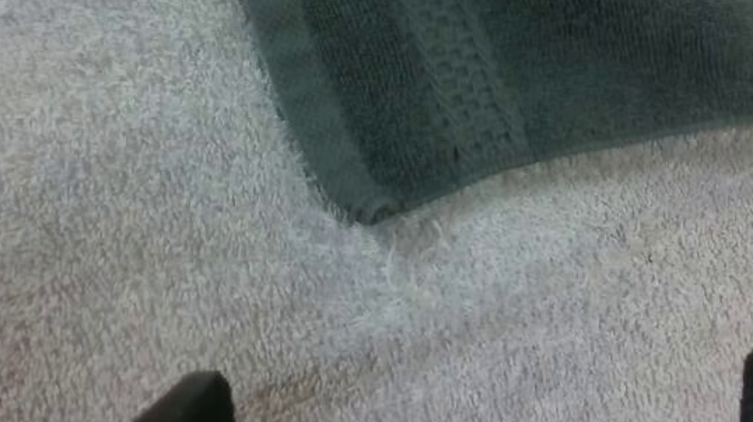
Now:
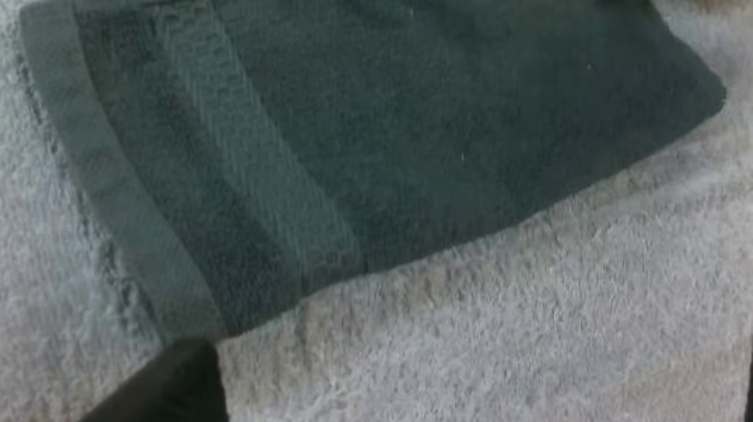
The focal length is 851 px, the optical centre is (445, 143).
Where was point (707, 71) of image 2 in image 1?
out of view
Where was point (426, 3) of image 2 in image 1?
out of view
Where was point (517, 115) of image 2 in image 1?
out of view
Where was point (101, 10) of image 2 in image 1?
out of view
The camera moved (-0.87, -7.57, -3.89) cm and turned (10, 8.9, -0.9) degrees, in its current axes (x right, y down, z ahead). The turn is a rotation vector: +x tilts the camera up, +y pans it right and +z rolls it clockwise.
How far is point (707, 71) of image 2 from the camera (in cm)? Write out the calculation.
Same point in image 1: out of view, so can't triangulate
Depth by eye ~ 46.6 cm
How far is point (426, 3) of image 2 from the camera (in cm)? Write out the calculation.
Same point in image 1: out of view, so can't triangulate
Depth by eye ~ 39.2 cm
